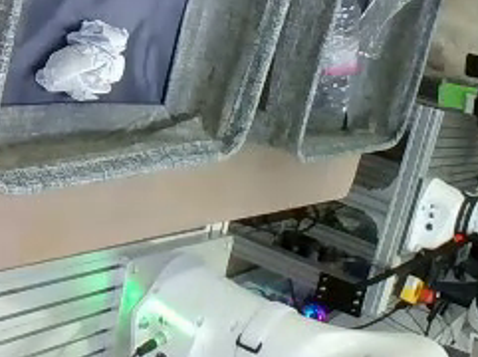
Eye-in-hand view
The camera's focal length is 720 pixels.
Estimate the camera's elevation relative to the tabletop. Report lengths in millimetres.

about 381mm

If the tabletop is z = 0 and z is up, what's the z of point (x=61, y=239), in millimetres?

about 0mm

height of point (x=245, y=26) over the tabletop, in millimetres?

about 46mm

